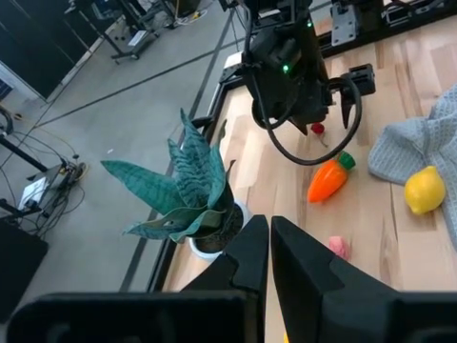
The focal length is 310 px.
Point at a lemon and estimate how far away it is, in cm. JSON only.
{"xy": [425, 186], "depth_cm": 36.6}
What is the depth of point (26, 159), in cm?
280.9
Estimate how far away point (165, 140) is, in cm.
244.2
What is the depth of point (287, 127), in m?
0.612
